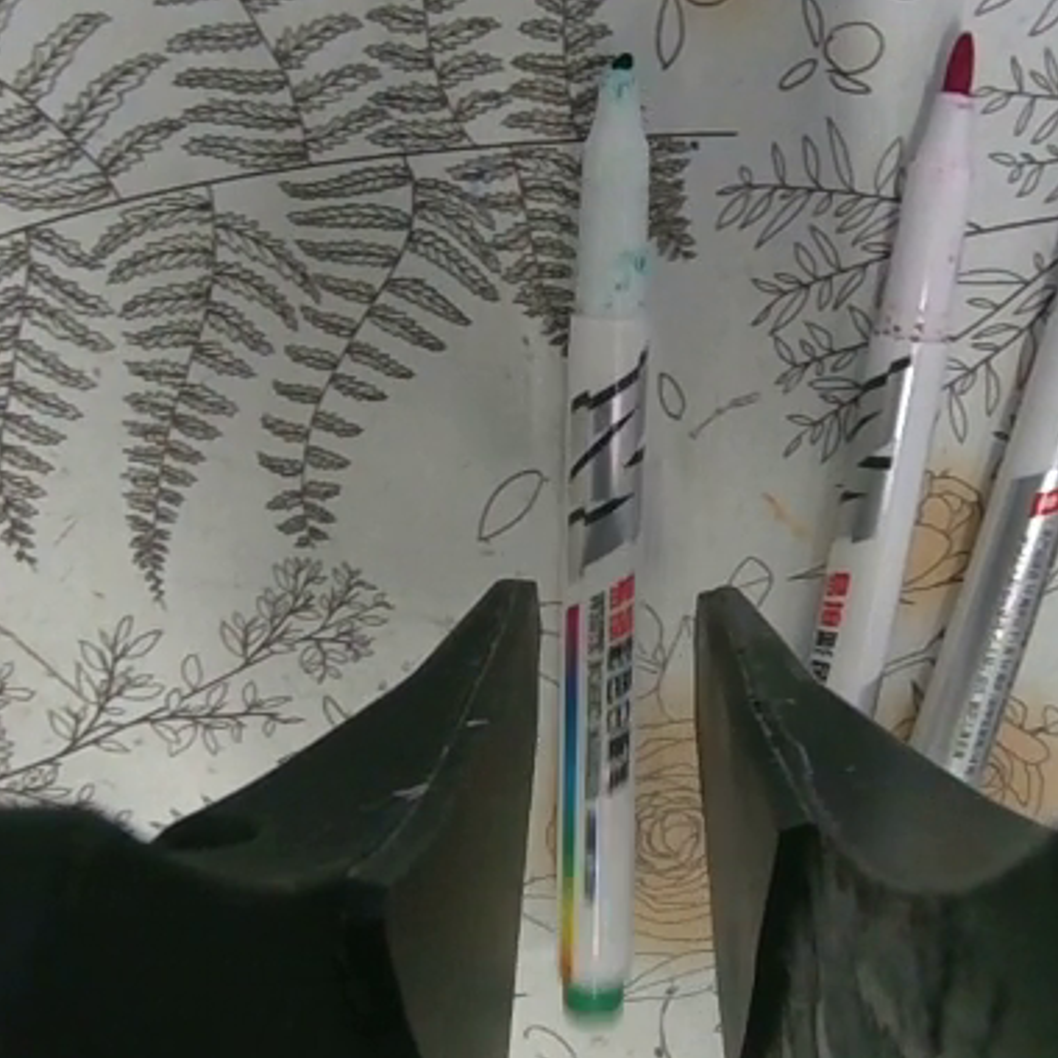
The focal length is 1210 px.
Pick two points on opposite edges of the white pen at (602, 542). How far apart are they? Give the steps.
Physical span: about 13.2 cm
Edge pixels: (590, 1017), (616, 60)
Span in the image = sqrt((616 - 590)^2 + (1017 - 60)^2) = 957 px
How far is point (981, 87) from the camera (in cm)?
14.9
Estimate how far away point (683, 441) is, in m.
0.161
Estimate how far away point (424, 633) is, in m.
0.169
